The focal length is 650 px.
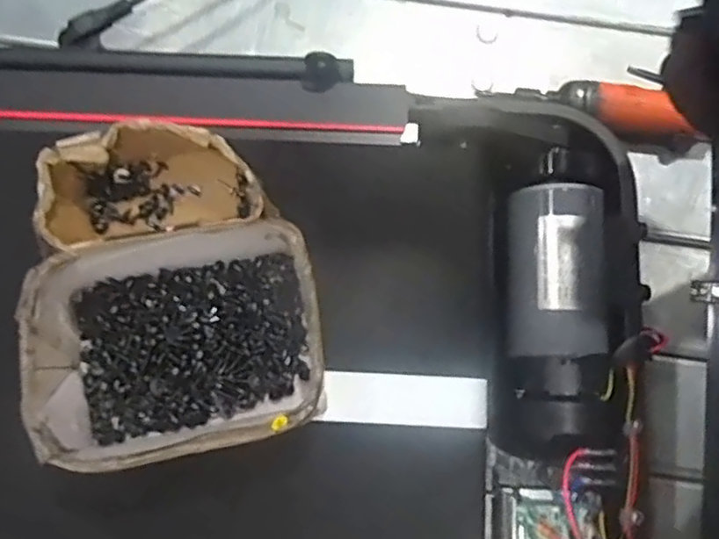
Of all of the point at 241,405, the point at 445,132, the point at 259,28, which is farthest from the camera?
the point at 259,28

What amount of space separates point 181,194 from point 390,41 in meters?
0.27

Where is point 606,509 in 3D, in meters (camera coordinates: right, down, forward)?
(0.184, 0.179, 0.485)

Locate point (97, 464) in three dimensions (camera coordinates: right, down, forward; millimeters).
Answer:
(-159, 118, 394)

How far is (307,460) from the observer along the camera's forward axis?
0.52 meters

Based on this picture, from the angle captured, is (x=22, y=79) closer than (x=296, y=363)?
No

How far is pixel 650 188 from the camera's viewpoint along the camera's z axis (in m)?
0.59

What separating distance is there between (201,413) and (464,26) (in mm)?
428

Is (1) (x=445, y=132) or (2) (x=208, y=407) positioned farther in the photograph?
(1) (x=445, y=132)

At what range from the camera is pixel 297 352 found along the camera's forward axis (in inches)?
18.43

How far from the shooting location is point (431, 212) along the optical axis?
0.51 metres

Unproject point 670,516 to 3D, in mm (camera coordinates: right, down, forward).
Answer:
(248, 197, 520)

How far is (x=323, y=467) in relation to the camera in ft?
1.70

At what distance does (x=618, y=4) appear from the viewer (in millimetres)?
625

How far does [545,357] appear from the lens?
47.8cm

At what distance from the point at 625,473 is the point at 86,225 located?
439 mm

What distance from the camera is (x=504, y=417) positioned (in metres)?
0.51

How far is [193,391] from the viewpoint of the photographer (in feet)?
1.51

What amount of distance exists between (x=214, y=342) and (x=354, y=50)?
31.5 centimetres

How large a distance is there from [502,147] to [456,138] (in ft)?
0.12

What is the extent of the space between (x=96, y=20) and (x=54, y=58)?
51mm

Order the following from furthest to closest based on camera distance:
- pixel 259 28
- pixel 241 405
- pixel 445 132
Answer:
pixel 259 28
pixel 445 132
pixel 241 405

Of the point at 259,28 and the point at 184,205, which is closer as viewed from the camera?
the point at 184,205
